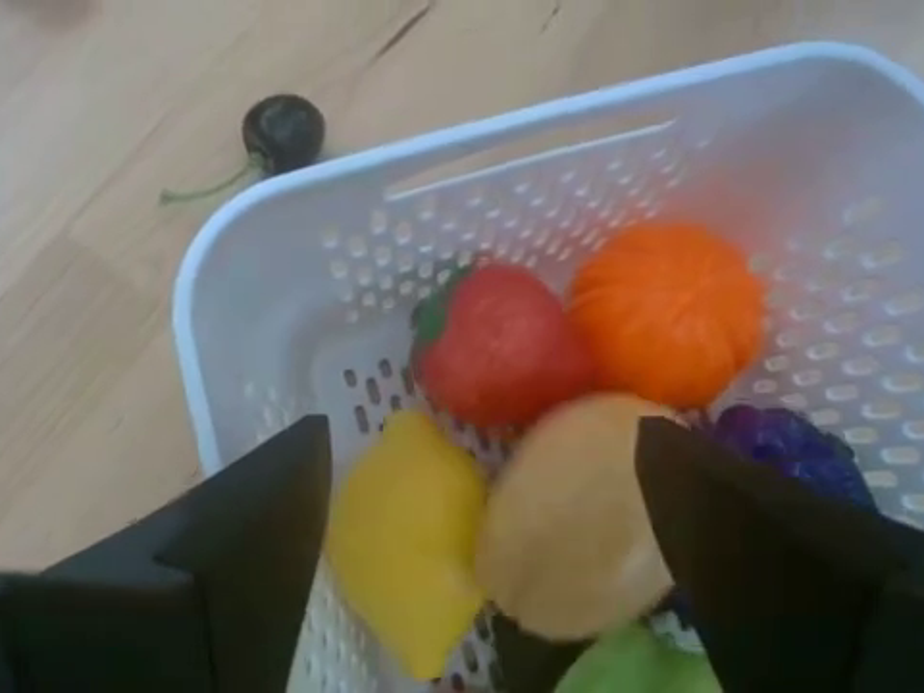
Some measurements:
**Question:** Is the orange toy fruit near (668, 310) sitting left or right of the fingertips?
**Answer:** The orange toy fruit near (668, 310)? right.

**Question:** Is the red strawberry sitting left or right of the fingertips?
**Answer:** The red strawberry? right.

**Question:** Is the tan rounded toy fruit near (572, 524) sitting left or right of the fingertips?
**Answer:** The tan rounded toy fruit near (572, 524)? right.

**Question:** Hey, is the small white perforated plastic container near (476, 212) within 100 mm of your fingertips right now? (yes/no)
**Answer:** yes

